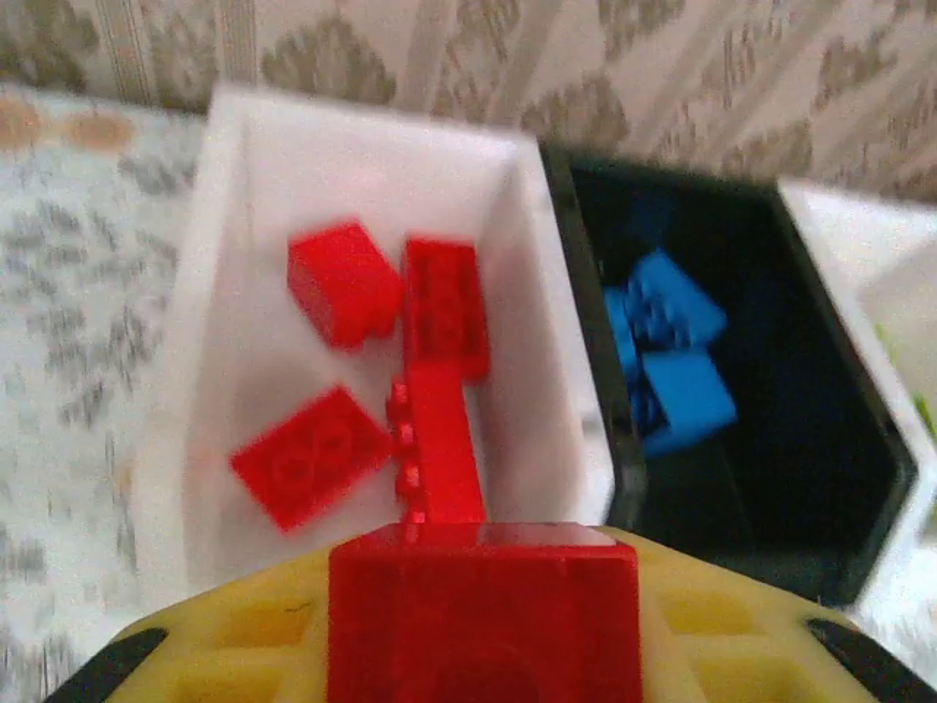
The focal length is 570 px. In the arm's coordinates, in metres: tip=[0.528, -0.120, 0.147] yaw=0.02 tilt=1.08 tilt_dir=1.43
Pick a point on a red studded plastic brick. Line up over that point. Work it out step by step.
Red studded plastic brick: pixel (482, 585)
Going straight down, the gripper lands at: (378, 652)
Gap right in the picture ≈ -0.013 m, after correcting for the viewing angle (in raw pixels, the point is right of the landing spot)
Gap up in the picture ≈ -0.014 m, after correcting for the viewing angle (in raw pixels, the point is above the landing spot)
Picture right, in the arm's axes = (cos(yaw), sin(yaw)) = (cos(0.02), sin(0.02)) = (1.000, 0.020)
Picture up, in the arm's axes = (-sin(yaw), cos(yaw)) = (-0.020, 1.000)
Move = gap right × picture right + gap up × picture up = -0.013 × (1.000, 0.020) + (-0.014) × (-0.020, 1.000) = (-0.013, -0.014) m
Target = tip + move = (0.528, -0.120) + (-0.013, -0.014) = (0.515, -0.134) m
Distance to move = √((-0.013)² + (-0.014)²) = 0.019 m
Lined up before moving (within 0.02 m)? 0.019 < 0.02, so yes
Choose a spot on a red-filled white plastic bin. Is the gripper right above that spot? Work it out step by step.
Red-filled white plastic bin: pixel (220, 293)
Going straight down, the gripper lands at: (378, 652)
Gap right in the picture ≈ -0.067 m
Gap up in the picture ≈ 0.090 m
Picture right, in the arm's axes = (cos(yaw), sin(yaw)) = (cos(0.02), sin(0.02)) = (1.000, 0.020)
Picture up, in the arm's axes = (-sin(yaw), cos(yaw)) = (-0.020, 1.000)
Move = gap right × picture right + gap up × picture up = -0.067 × (1.000, 0.020) + 0.090 × (-0.020, 1.000) = (-0.069, 0.089) m
Target = tip + move = (0.528, -0.120) + (-0.069, 0.089) = (0.459, -0.031) m
Distance to move = √((-0.069)² + 0.089²) = 0.113 m
Lined up (within 0.02 m)? 0.113 ≥ 0.02, so no
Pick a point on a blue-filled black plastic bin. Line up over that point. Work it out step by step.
Blue-filled black plastic bin: pixel (820, 440)
Going straight down, the gripper lands at: (378, 652)
Gap right in the picture ≈ 0.156 m
Gap up in the picture ≈ 0.071 m
Picture right, in the arm's axes = (cos(yaw), sin(yaw)) = (cos(0.02), sin(0.02)) = (1.000, 0.020)
Picture up, in the arm's axes = (-sin(yaw), cos(yaw)) = (-0.020, 1.000)
Move = gap right × picture right + gap up × picture up = 0.156 × (1.000, 0.020) + 0.071 × (-0.020, 1.000) = (0.155, 0.074) m
Target = tip + move = (0.528, -0.120) + (0.155, 0.074) = (0.683, -0.046) m
Distance to move = √(0.155² + 0.074²) = 0.172 m
Lined up before moving (within 0.02 m)? 0.172 ≥ 0.02, so no
